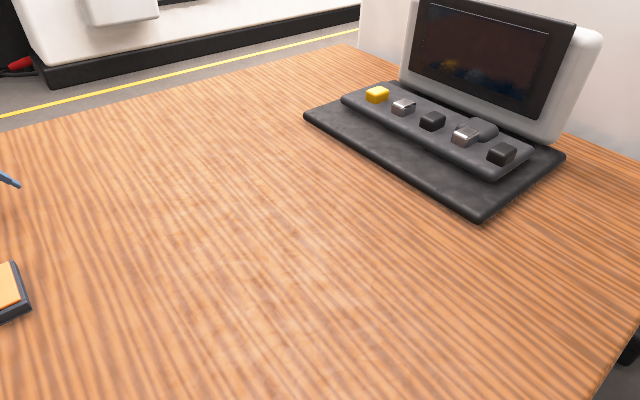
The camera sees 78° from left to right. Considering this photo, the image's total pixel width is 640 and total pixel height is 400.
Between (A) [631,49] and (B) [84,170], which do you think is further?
(A) [631,49]

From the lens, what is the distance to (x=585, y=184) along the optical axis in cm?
128.4

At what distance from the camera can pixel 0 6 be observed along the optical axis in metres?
3.785

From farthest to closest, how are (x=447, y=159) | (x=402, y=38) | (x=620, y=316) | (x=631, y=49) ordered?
(x=402, y=38), (x=631, y=49), (x=447, y=159), (x=620, y=316)

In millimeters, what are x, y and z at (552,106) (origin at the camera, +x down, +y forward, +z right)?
(-301, 1282, 748)

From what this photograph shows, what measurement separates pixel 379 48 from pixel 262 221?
153.6 cm

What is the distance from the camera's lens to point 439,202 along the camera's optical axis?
3.861 ft

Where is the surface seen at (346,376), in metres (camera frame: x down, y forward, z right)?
(0.343, 0.774, 0.051)

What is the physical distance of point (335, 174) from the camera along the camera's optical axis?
129.1 cm

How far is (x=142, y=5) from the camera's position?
3797mm

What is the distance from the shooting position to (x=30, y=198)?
116.0 centimetres

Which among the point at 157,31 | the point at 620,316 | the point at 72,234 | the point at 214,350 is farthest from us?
the point at 157,31

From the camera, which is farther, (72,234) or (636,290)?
(72,234)

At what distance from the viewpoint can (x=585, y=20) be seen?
1449 mm

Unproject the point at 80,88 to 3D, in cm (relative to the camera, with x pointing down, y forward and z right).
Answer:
(-111.1, 397.0, -238.6)

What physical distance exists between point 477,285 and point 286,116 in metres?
0.975

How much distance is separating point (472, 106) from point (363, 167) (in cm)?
52.5

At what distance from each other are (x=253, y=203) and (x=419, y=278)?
51.3cm

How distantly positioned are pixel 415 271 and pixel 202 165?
0.761m

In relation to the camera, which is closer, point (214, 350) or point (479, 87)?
point (214, 350)

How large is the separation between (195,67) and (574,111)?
3915mm

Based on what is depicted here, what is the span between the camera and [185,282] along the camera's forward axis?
0.940m

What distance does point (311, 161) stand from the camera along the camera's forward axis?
134.6cm
